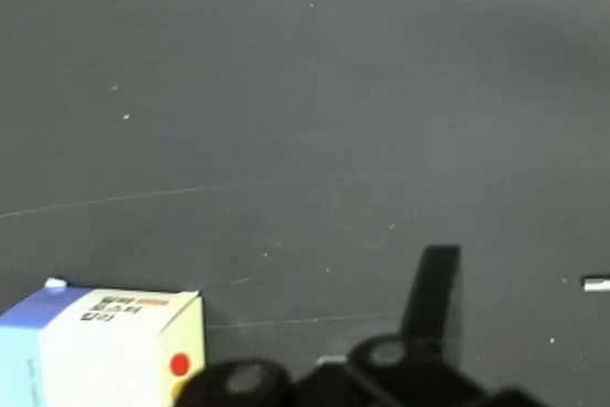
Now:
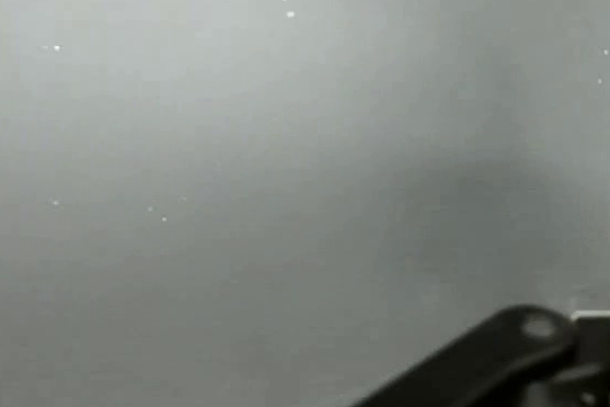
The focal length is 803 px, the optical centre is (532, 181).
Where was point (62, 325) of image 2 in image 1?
[211, 52]
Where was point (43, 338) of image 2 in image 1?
[195, 56]
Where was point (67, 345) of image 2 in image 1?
[210, 67]
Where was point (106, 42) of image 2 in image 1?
out of view
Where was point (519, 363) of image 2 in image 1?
on the gripper
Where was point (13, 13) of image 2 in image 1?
out of view
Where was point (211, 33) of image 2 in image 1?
out of view
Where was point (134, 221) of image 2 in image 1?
out of view
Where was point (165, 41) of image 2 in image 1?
out of view
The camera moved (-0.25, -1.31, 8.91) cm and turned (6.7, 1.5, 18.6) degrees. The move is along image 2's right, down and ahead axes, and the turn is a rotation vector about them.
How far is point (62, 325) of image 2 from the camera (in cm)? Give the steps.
Same point in image 1: (211, 52)
Lens distortion: small
With the camera's turn undone = (211, 52) rotated by (-6.7, -1.5, -18.6) degrees = (179, 257)
Shift in x = 179 − 62 = 117 px
Pixels from centre = 179 − 532 = -353 px
Depth = (focal length × move right − pixels from centre × move ahead) ÷ shift = (803 × (-0.25) − (-353) × 8.91) ÷ 117 = (-200.75 − (-3145.23)) ÷ 117 = 2944.48 ÷ 117 = 25.2 cm
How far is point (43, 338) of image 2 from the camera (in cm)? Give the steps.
Same point in image 1: (195, 56)
Lens distortion: small
With the camera's turn undone = (195, 56) rotated by (-6.7, -1.5, -18.6) degrees = (164, 266)
Shift in x = 164 − 43 = 121 px
Pixels from centre = 164 − 532 = -368 px
Depth = (focal length × move right − pixels from centre × move ahead) ÷ shift = (803 × (-0.25) − (-368) × 8.91) ÷ 121 = (-200.75 − (-3278.88)) ÷ 121 = 3078.13 ÷ 121 = 25.4 cm
